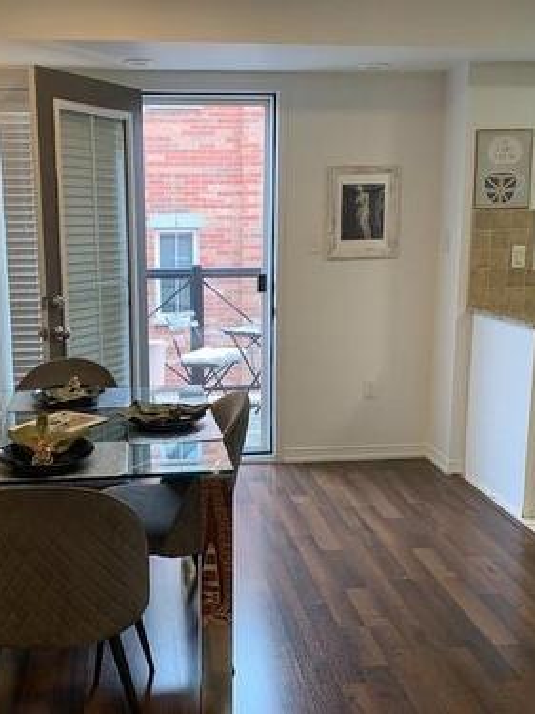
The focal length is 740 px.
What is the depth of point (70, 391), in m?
2.795
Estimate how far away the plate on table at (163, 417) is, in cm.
248.2
